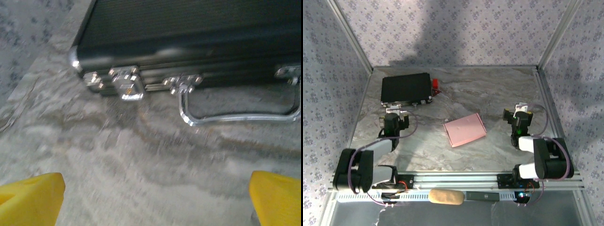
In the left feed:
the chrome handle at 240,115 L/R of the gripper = right
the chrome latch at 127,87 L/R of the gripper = left
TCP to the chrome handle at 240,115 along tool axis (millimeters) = 75
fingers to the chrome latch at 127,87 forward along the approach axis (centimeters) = 9.9
